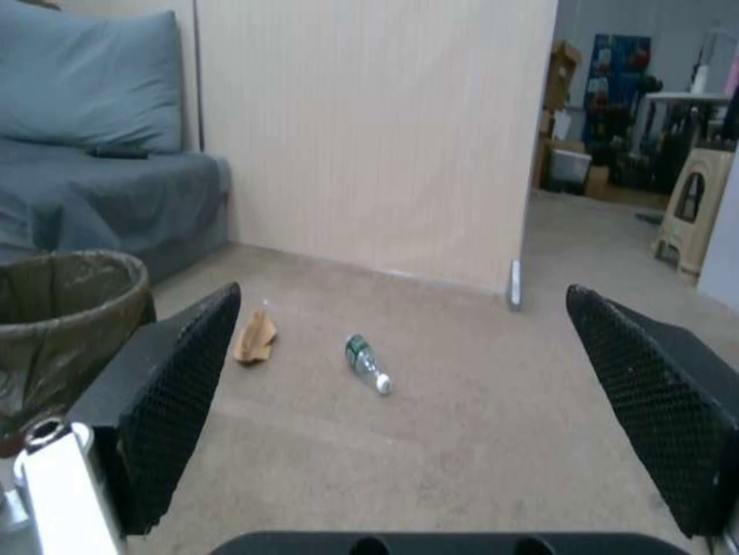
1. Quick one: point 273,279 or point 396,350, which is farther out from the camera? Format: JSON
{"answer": "point 273,279"}
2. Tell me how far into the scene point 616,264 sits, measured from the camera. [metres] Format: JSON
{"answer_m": 1.92}
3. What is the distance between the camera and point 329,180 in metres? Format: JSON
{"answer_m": 1.50}
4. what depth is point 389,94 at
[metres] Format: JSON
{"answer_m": 1.36}
